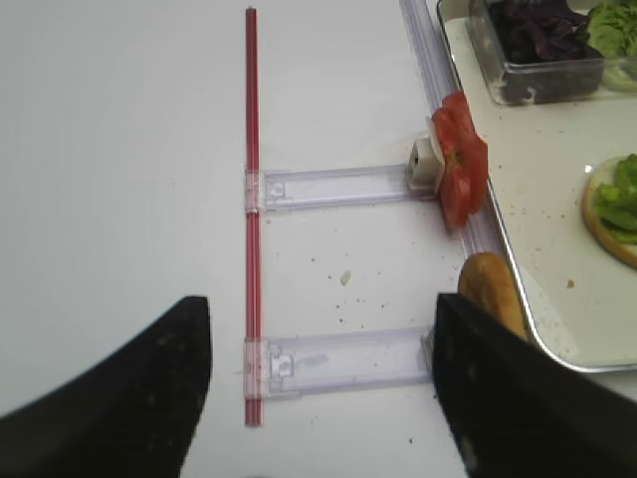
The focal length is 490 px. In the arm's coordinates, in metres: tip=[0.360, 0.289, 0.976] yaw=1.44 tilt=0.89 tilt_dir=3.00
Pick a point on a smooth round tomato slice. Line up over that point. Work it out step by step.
Smooth round tomato slice: at (454, 188)
Where the gripper would land: (314, 431)
Offset right in the picture ≈ 0.099 m
Offset up in the picture ≈ 0.151 m
Picture right, in the arm's axes = (cos(yaw), sin(yaw)) = (cos(1.44), sin(1.44)) = (0.130, 0.991)
Picture up, in the arm's axes = (-sin(yaw), cos(yaw)) = (-0.991, 0.130)
Move = offset right × picture right + offset up × picture up = 0.099 × (0.130, 0.991) + 0.151 × (-0.991, 0.130) = (-0.137, 0.118) m
New position = tip + move = (0.360, 0.289) + (-0.137, 0.118) = (0.223, 0.407) m
Distance to move = √((-0.137)² + 0.118²) = 0.181 m
Lined up before the move (within 0.02 m)? 0.181 ≥ 0.02, so no
